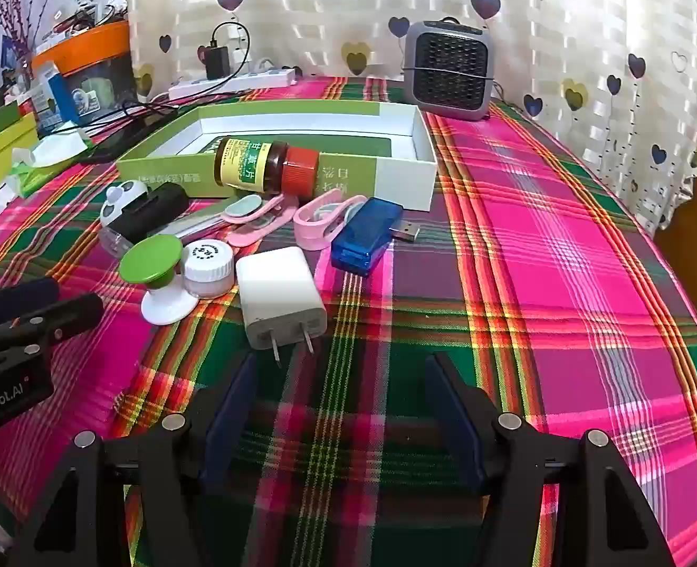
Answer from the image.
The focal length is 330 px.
The plaid cloth seen at (578, 258) lies at roughly 7.0 inches from the camera.
Between the white charger seen at (280, 290) and the surface at (469, 150), the one more in the foreground is the white charger seen at (280, 290).
From where the picture was taken, the surface at (491, 156) is about 11.1 inches away.
Comparing the surface at (412, 215) and the surface at (276, 282), the smaller distance from the camera belongs to the surface at (276, 282).
Of the two, the surface at (600, 322) and the surface at (441, 507), the farther is the surface at (600, 322).
